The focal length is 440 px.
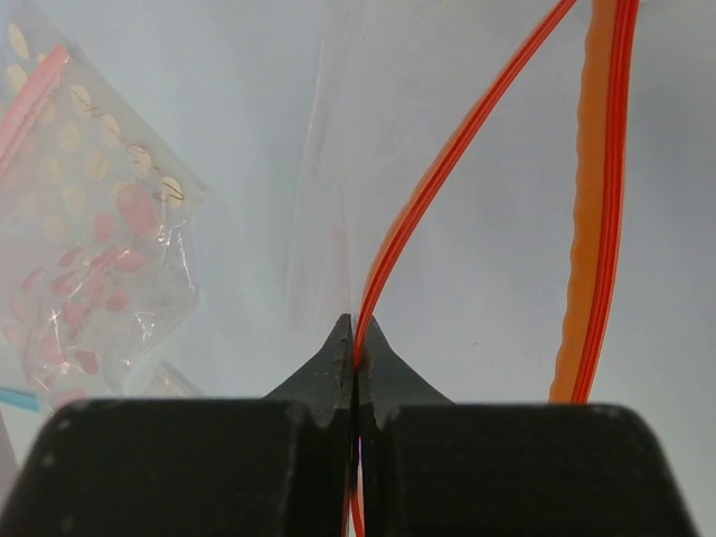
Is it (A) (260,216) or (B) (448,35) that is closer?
(B) (448,35)

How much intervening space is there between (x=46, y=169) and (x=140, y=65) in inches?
5.79

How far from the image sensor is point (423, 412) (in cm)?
3.3

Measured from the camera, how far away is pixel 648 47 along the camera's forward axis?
271mm

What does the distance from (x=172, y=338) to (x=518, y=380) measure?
306mm

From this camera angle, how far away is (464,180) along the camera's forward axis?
314mm

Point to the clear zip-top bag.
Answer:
(337, 201)

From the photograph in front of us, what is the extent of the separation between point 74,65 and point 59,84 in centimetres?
2.5

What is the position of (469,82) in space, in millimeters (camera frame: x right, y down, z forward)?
(77, -129, 304)

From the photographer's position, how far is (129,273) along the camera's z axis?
393 millimetres

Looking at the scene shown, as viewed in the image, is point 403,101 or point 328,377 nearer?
point 328,377

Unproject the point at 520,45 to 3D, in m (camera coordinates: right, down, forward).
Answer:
(0.108, -0.148, 0.291)

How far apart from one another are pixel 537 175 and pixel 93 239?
0.390m

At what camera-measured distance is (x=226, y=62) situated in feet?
1.165

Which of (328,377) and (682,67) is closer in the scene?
(328,377)

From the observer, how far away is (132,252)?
0.391m

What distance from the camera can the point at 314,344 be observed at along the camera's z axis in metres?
0.367

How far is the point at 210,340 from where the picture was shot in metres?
0.396
